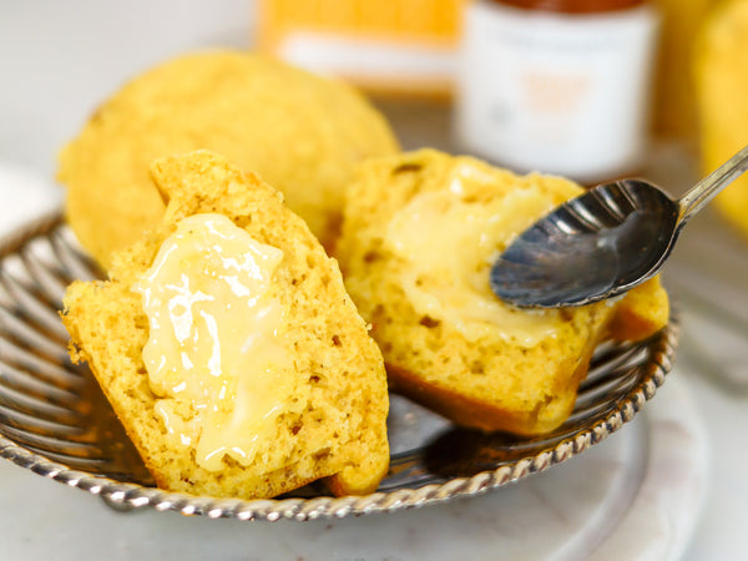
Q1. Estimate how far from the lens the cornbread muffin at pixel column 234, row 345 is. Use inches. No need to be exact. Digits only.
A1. 10

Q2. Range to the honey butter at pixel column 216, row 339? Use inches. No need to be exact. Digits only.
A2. 10

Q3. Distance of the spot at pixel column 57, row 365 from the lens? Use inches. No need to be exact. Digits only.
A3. 12

